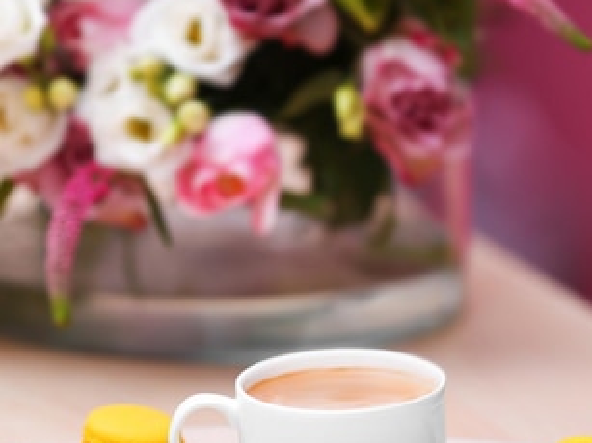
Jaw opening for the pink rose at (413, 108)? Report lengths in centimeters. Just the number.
7
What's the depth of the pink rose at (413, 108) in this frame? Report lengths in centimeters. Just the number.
126
